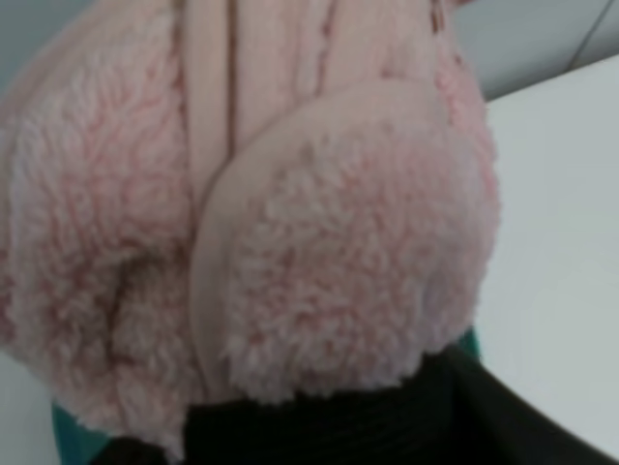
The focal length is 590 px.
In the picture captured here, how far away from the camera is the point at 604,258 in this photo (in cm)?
31.9

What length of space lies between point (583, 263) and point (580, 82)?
115mm

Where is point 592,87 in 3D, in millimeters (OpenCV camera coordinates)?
(171, -85, 358)

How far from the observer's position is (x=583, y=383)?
0.30 m

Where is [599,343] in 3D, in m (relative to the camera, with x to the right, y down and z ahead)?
(0.149, 0.059, 0.305)

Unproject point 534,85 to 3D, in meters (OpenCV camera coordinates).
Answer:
(0.136, -0.086, 0.359)

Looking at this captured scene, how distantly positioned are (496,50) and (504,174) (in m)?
0.07

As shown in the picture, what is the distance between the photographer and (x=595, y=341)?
1.000ft

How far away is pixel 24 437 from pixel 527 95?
0.33 metres

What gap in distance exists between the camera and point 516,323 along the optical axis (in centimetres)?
30.5

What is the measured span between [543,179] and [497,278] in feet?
0.22

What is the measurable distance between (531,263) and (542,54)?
0.437 feet

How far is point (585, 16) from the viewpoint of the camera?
342mm

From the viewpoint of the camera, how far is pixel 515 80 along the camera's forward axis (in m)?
0.38

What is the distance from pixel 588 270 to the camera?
31.6cm

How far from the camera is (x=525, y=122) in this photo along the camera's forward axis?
34.8 centimetres

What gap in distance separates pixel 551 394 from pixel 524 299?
48 millimetres

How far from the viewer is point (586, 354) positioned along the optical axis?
11.90 inches
